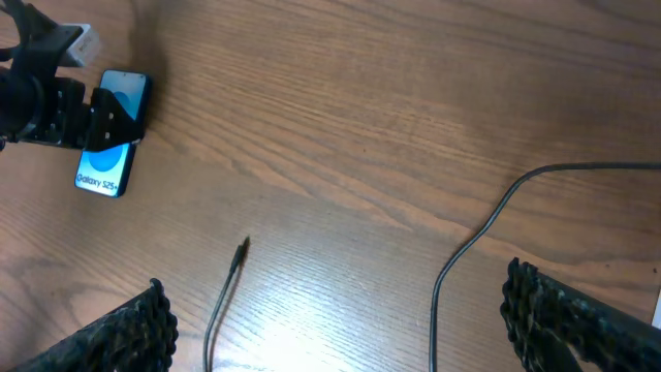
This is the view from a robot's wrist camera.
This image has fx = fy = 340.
### How far must the arm move sideways so the gripper is aligned with the phone?
left: 27.4 centimetres

### How far forward along the gripper's axis does the phone sit relative to the gripper's fingertips?
30.5 centimetres

